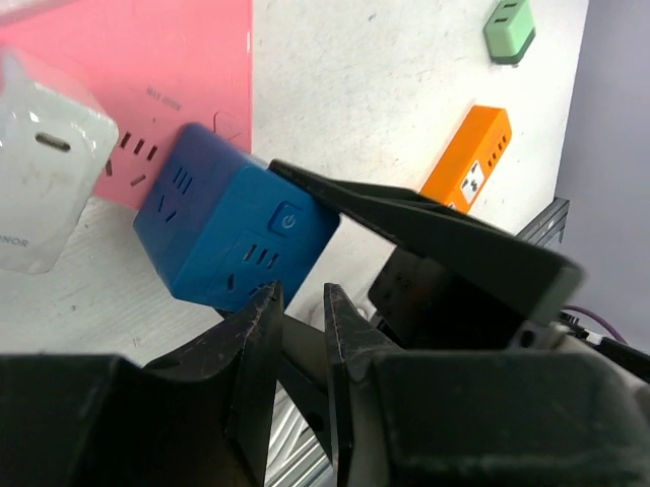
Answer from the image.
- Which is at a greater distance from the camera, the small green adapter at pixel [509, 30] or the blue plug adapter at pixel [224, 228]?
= small green adapter
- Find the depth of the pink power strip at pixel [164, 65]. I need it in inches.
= 6.5
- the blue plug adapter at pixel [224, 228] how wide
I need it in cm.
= 7.9
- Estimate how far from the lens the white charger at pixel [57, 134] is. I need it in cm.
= 11.0
